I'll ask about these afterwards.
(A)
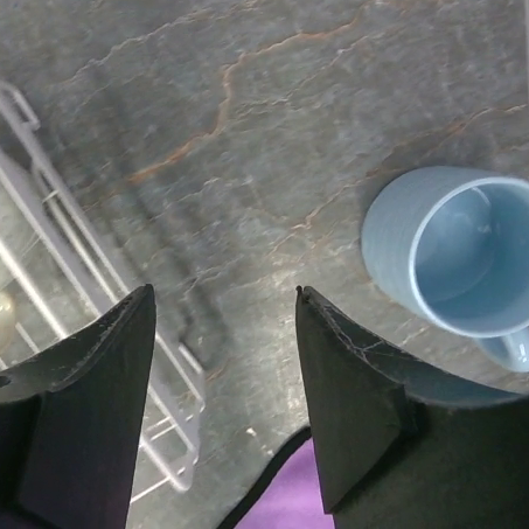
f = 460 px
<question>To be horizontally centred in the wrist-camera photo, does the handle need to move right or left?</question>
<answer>left</answer>
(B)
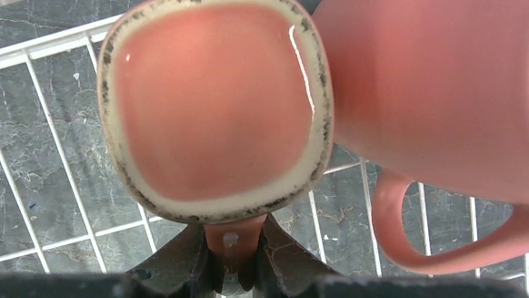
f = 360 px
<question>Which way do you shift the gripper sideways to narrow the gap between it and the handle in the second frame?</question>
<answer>right</answer>
